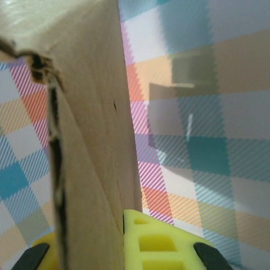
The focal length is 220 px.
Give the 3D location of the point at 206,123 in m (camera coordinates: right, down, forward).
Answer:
(0.140, -0.024, 0.449)

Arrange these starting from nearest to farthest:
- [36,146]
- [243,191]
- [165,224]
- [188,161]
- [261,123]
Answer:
1. [165,224]
2. [261,123]
3. [243,191]
4. [188,161]
5. [36,146]

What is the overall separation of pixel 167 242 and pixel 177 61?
40.5 centimetres

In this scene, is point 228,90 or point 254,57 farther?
point 228,90

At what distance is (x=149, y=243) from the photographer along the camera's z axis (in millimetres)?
74

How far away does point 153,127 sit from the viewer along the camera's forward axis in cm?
54.2

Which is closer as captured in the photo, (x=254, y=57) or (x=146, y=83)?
(x=254, y=57)

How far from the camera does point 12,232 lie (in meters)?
0.643

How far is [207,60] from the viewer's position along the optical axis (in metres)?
0.395

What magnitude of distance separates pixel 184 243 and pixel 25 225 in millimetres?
752

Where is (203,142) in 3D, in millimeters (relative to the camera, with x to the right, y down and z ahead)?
(143, 16, 472)

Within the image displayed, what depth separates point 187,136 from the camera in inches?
19.33

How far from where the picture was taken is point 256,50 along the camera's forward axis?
34.5 cm

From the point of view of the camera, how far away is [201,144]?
0.477 meters

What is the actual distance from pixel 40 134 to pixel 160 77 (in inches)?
17.44

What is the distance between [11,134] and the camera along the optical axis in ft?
2.073

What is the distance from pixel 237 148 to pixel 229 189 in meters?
0.102
